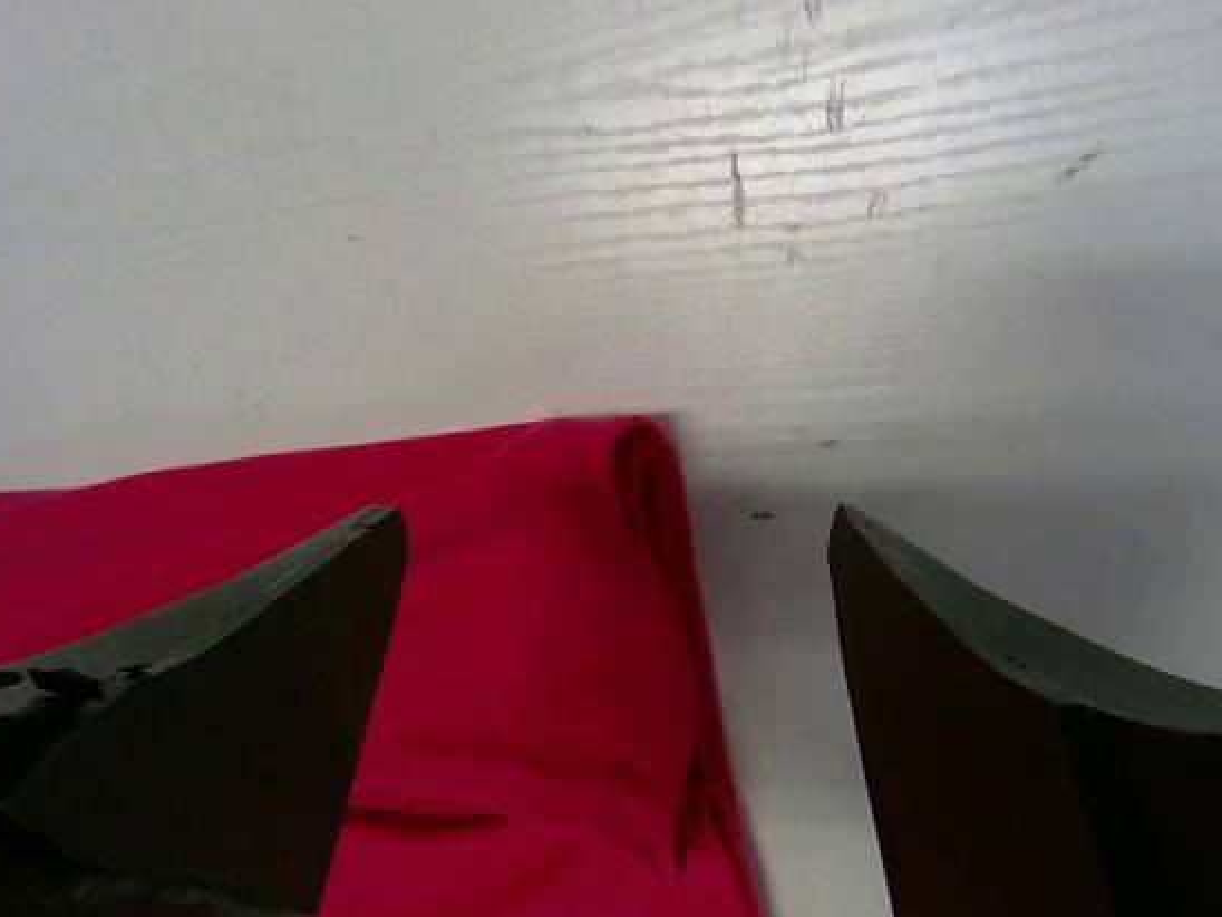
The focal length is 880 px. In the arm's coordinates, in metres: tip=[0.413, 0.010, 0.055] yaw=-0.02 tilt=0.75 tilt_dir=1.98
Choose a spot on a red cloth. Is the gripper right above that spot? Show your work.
Red cloth: at (545, 802)
Where the gripper would land: (702, 466)
Offset right in the picture ≈ -0.037 m
Offset up in the picture ≈ -0.090 m
Picture right, in the arm's axes = (cos(yaw), sin(yaw)) = (cos(-0.02), sin(-0.02)) = (1.000, -0.020)
Picture up, in the arm's axes = (-sin(yaw), cos(yaw)) = (0.020, 1.000)
Move = offset right * picture right + offset up * picture up = -0.037 * (1.000, -0.020) + (-0.090) * (0.020, 1.000) = (-0.039, -0.089) m
Target = tip + move = (0.413, 0.010) + (-0.039, -0.089) = (0.374, -0.079) m
Length of the move = sqrt((-0.039)^2 + (-0.089)^2) = 0.097 m
Lined up (within 0.02 m)? 0.097 >= 0.02, so no
